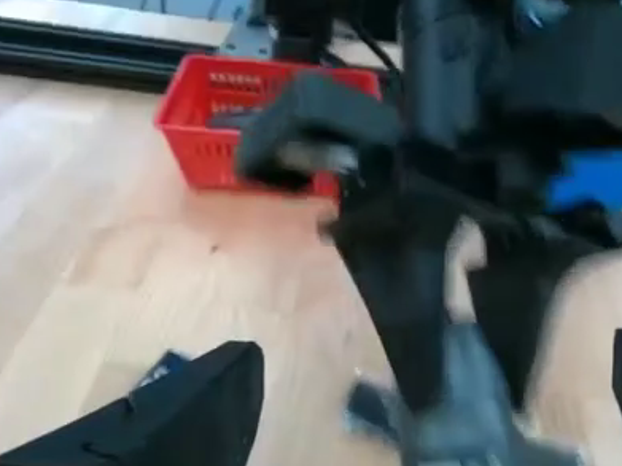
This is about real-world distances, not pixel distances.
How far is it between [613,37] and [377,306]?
0.115 metres

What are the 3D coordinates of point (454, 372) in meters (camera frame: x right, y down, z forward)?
(0.050, 0.048, 0.171)

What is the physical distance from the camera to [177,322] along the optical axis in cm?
30.4

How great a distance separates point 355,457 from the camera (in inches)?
9.60

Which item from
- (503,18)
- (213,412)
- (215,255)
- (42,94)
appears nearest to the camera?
(213,412)

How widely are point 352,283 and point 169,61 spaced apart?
33.1cm

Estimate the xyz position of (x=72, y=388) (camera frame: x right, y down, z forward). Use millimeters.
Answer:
(-117, 78, 272)

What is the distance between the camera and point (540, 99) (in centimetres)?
16.2

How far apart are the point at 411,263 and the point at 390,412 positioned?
0.396 feet

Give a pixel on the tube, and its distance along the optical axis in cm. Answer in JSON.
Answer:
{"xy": [455, 428], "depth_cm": 16.4}

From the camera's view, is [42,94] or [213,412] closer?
[213,412]

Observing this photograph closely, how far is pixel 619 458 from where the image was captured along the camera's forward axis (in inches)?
9.46

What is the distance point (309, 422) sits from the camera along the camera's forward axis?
0.846ft

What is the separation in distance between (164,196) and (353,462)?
0.764ft

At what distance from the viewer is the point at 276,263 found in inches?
13.39

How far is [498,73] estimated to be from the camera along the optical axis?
181 mm

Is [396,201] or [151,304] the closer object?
[396,201]

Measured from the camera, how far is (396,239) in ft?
0.574
